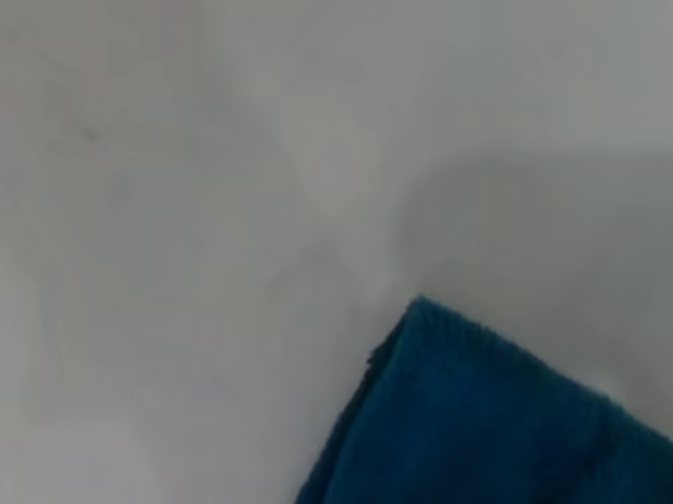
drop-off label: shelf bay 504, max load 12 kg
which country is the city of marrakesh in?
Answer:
morocco
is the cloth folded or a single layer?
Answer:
it looks folded, with more than one layer showing along its left edge.
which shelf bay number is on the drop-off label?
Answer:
the label says shelf bay 504.
What's the range from the camera to the blue rag at (511, 494) in meters?
Answer:
0.192
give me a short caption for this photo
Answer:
blue cloth on a pale surface
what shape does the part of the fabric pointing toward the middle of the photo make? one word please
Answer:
corner
